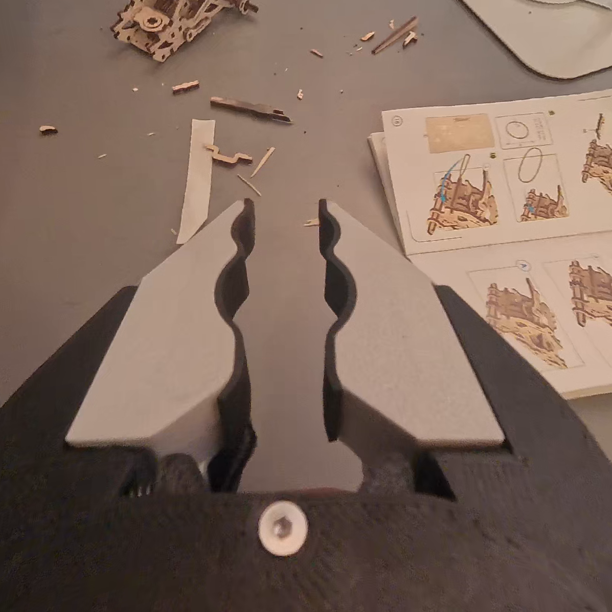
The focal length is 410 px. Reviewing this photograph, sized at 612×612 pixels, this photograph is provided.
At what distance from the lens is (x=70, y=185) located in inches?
9.05

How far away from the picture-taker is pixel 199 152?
0.246 metres

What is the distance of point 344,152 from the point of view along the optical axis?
257mm

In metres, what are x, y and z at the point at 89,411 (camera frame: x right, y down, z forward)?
(-0.035, 0.016, 0.069)

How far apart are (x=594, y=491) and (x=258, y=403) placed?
6.08 inches

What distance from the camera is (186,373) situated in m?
0.075

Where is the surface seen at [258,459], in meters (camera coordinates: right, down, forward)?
(-0.022, 0.066, 0.197)

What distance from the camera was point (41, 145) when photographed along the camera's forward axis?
0.237m

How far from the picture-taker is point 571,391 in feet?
0.647

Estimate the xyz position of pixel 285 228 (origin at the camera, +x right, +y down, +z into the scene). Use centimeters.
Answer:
(-1.3, -4.8, 23.5)

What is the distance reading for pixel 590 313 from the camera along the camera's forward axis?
8.62 inches

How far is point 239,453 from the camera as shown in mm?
196

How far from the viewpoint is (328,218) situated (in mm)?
119
